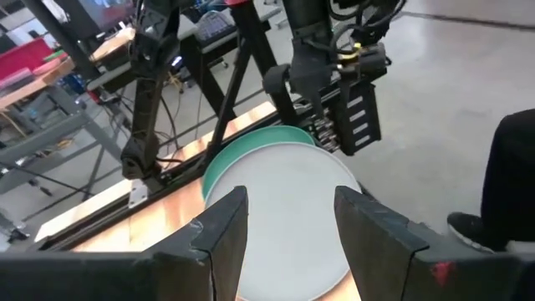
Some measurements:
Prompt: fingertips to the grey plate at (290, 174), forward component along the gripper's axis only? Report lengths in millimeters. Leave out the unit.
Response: 353

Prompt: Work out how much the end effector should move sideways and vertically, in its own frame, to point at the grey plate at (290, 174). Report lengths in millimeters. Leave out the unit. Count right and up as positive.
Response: [26, -148]

